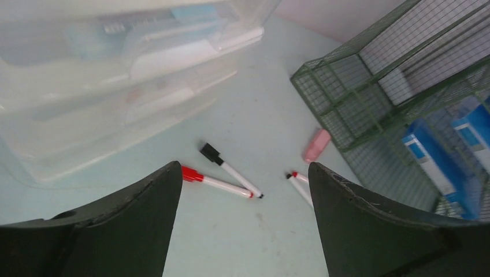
How far left or right should I steer the arm to line up with the red pen at (191, 176)?
A: right by 2.5 inches B: left by 2.5 inches
=> B
How far left or right should I steer the arm to line up with the pink highlighter?
A: right by 5.2 inches B: left by 5.2 inches
=> A
How far in front of the end effector tip, along its axis, is the red pen at (191, 176)?
A: 6.3 inches B: 2.9 inches
=> B
How far forward is the pink highlighter, measured from the fingertips along where the gripper points?
A: 3.6 inches B: 7.5 inches C: 15.9 inches
=> B
